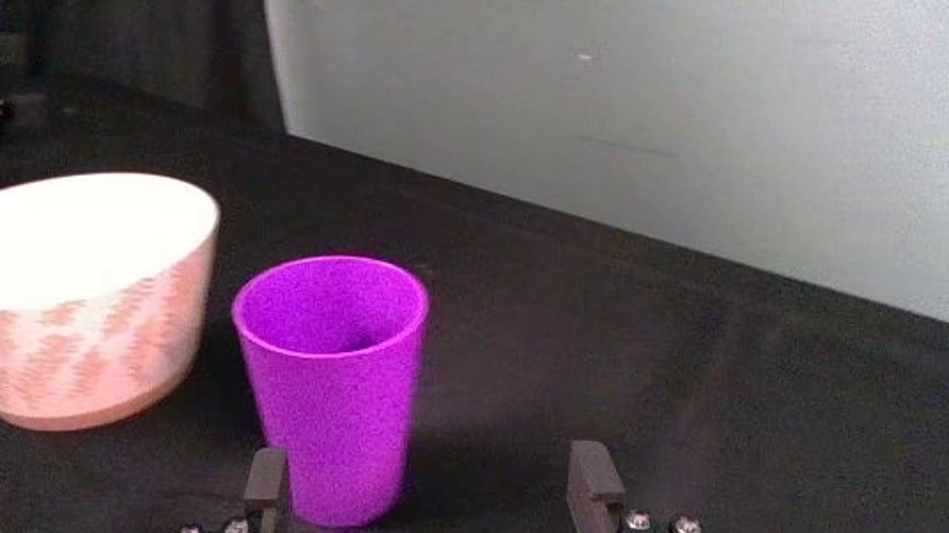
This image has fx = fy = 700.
1. How long is the cup at (331, 386) from one end to the other?
0.095 m
2. is the cup at (331, 386) over 0.025 m wide
Yes or no?
Yes
3. the depth at the cup at (331, 386)?
0.217 m
